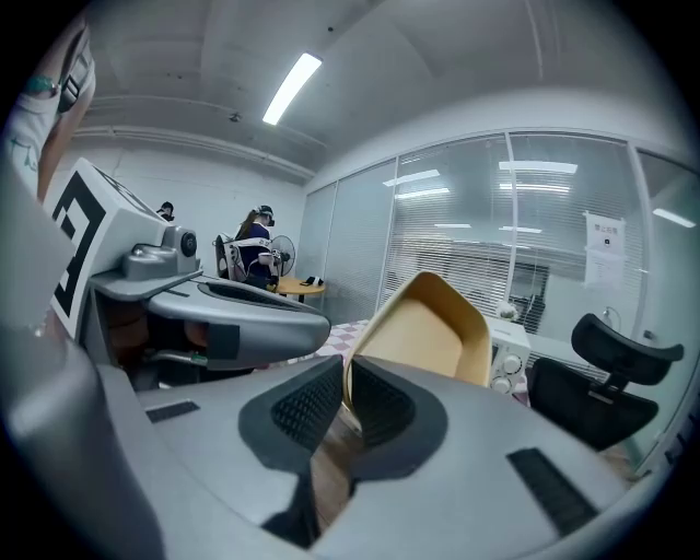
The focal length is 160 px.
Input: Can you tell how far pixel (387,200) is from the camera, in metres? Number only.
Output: 1.676
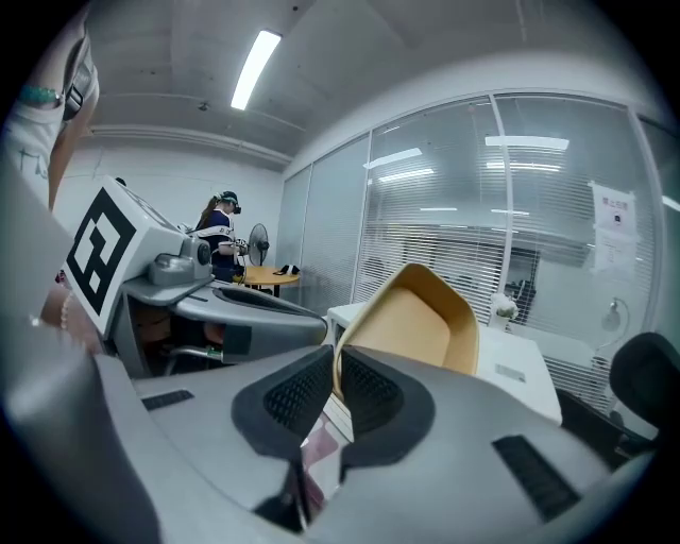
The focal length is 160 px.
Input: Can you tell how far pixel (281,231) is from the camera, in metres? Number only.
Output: 2.975
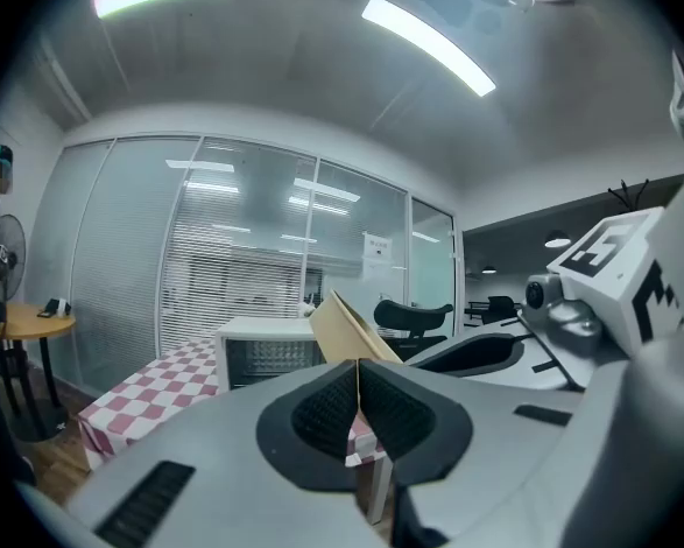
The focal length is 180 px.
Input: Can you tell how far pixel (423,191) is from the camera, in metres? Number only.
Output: 1.932
